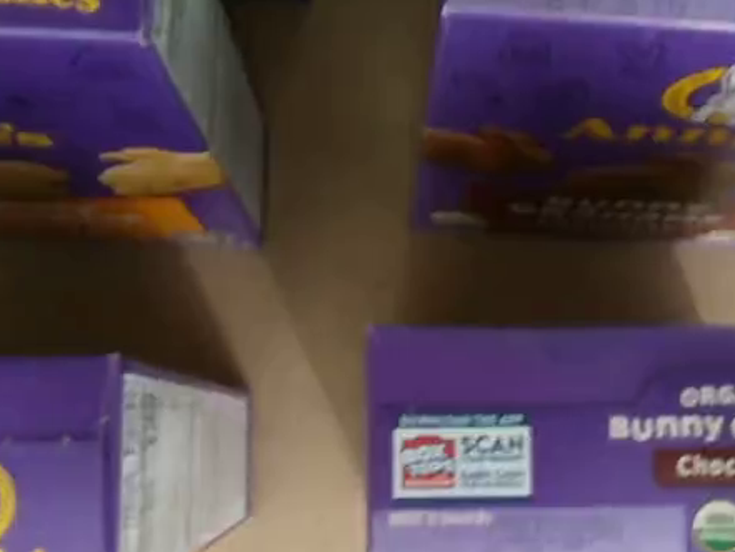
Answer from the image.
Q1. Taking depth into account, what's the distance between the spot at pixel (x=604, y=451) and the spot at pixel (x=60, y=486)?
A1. 9.6 cm

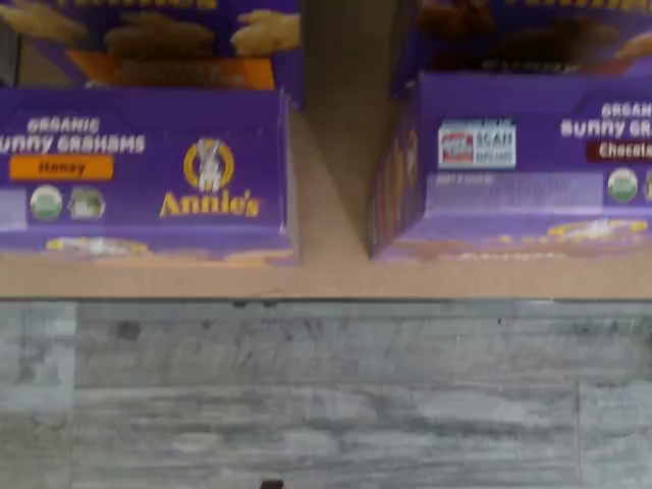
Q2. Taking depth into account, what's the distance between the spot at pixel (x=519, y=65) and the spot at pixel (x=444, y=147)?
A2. 16.5 cm

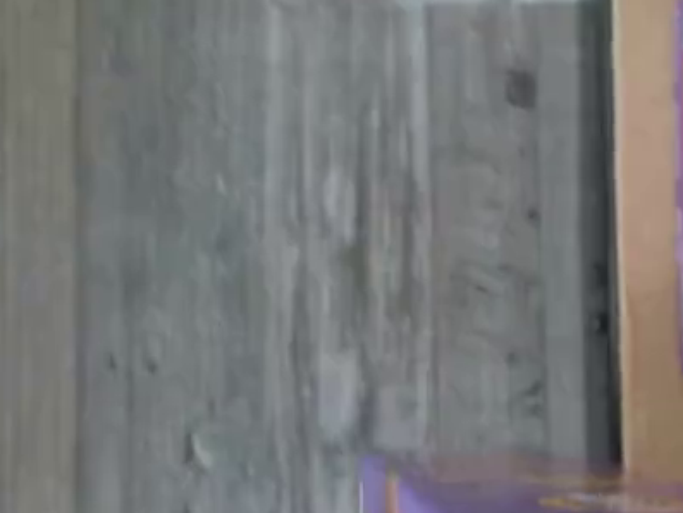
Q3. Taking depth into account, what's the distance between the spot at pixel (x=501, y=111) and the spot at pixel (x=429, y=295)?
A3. 8.8 cm

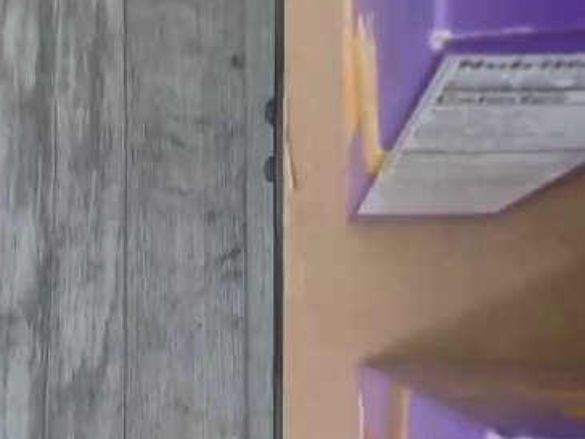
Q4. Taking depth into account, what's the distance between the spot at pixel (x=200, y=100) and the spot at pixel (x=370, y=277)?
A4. 11.8 cm

